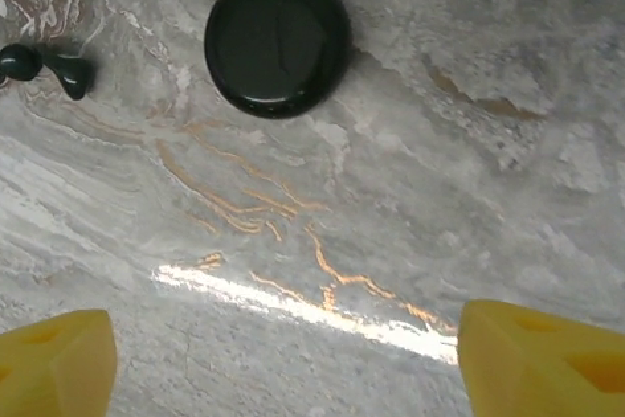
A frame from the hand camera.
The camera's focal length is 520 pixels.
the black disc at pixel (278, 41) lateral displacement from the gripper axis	1 mm left
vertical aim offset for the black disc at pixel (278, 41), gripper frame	29 mm up
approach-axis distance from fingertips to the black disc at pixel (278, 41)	88 mm
